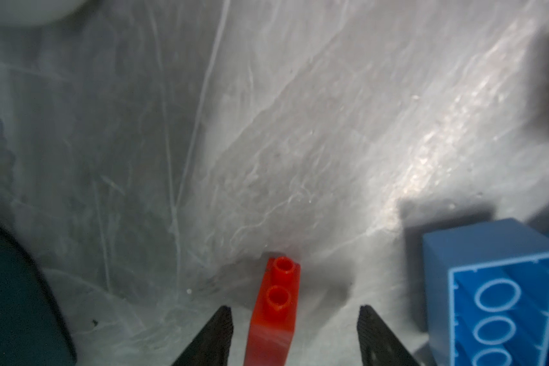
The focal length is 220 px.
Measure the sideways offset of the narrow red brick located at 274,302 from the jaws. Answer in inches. 0.3 in left
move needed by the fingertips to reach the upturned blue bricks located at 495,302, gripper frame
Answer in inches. 2.7 in right, 0.9 in up, 0.4 in back
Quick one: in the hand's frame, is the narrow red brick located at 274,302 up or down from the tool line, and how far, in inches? 0.6 in up
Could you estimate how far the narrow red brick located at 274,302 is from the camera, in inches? 3.3 in
